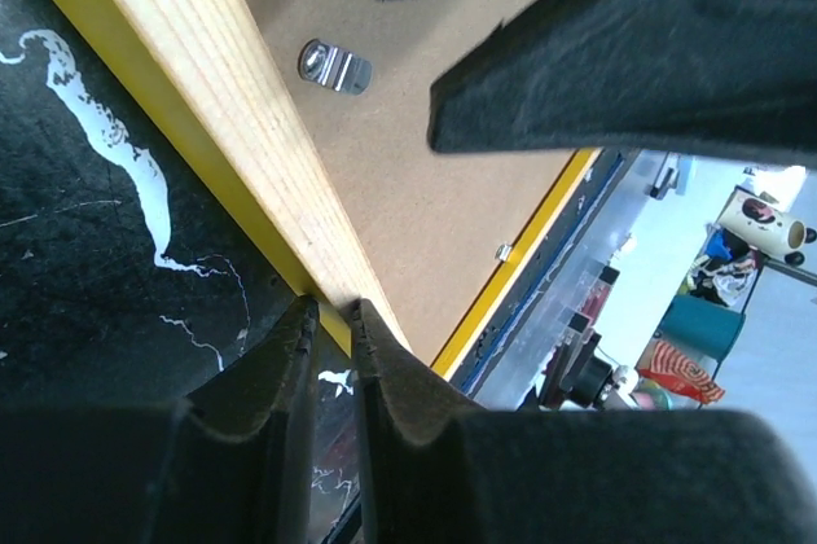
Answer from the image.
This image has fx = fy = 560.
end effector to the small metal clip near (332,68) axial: 15 millimeters
